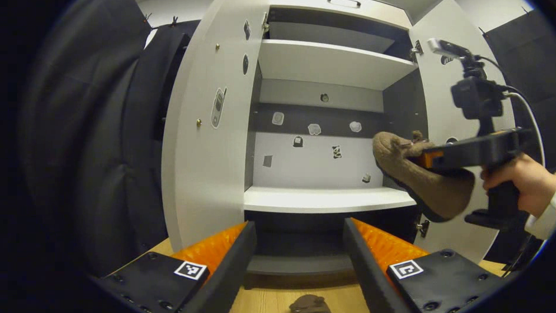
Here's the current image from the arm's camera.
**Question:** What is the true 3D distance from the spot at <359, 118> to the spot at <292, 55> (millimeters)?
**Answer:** 400 mm

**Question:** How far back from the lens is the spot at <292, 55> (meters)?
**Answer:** 0.498 m

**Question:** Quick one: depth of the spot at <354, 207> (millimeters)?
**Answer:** 395 mm

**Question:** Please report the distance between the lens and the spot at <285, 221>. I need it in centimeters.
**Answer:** 67.4 cm

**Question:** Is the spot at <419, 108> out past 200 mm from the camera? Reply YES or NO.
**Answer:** YES

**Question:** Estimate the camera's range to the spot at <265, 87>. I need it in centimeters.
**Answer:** 70.7 cm

